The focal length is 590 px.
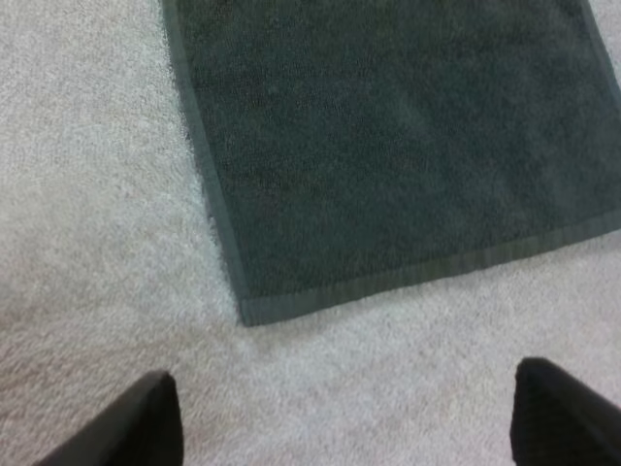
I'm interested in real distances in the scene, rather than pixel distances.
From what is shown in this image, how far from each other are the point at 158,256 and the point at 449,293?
0.162 meters

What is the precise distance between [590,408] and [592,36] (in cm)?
39.3

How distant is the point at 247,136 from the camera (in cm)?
32.6

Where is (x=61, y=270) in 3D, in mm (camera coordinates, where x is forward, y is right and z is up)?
(288, -127, -13)

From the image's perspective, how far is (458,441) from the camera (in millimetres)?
323

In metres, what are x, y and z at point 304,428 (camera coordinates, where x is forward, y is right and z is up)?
(0.303, -0.010, -0.094)

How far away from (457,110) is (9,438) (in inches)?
11.67

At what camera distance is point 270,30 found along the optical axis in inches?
13.48

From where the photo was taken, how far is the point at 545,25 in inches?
15.56

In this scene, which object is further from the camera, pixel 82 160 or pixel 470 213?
pixel 470 213

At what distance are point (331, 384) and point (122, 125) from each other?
17.4 centimetres

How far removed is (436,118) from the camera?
35.8 cm

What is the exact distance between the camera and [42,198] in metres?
0.293

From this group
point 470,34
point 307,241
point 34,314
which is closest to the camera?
point 34,314

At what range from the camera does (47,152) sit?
29.7 cm

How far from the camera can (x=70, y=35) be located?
0.312 metres

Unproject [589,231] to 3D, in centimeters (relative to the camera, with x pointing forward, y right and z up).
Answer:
(37.1, 16.6, 0.8)

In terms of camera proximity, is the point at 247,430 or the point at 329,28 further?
the point at 329,28

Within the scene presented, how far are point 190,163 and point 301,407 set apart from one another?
0.461ft

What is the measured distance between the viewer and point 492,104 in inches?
14.57

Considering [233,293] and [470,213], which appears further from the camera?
[470,213]

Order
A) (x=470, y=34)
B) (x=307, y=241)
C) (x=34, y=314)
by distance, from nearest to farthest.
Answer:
1. (x=34, y=314)
2. (x=307, y=241)
3. (x=470, y=34)

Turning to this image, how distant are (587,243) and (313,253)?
0.176 m
